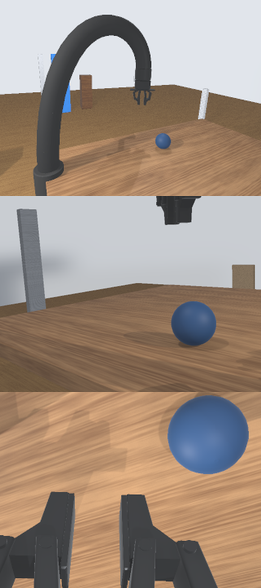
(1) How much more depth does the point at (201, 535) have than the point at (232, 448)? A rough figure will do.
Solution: 19 cm
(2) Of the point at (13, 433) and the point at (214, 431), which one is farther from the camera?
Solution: The point at (13, 433)
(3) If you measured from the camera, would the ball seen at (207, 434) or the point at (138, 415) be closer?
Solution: The ball seen at (207, 434)
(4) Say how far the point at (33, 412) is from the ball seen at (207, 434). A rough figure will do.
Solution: 16 cm
